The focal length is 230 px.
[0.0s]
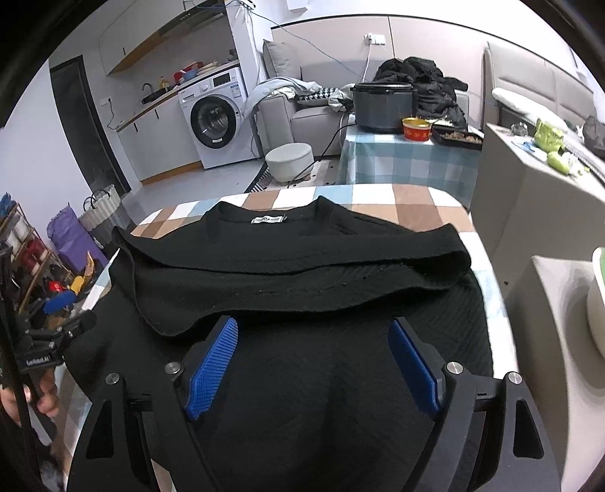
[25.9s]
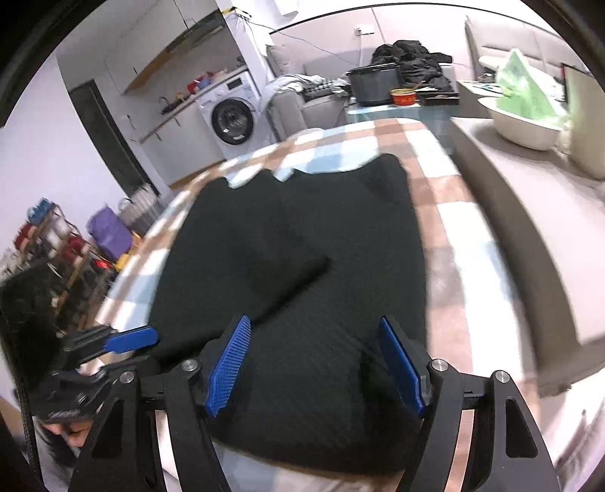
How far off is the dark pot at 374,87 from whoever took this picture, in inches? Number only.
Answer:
37.1
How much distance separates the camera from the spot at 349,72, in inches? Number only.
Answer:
38.4
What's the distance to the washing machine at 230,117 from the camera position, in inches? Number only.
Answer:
82.4
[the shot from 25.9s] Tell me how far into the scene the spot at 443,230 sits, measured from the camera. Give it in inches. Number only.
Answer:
8.6
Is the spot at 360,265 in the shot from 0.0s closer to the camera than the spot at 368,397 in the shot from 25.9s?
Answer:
no
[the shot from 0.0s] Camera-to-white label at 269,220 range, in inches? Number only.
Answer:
13.9
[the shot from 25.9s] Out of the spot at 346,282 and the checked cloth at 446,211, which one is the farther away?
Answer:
checked cloth at 446,211
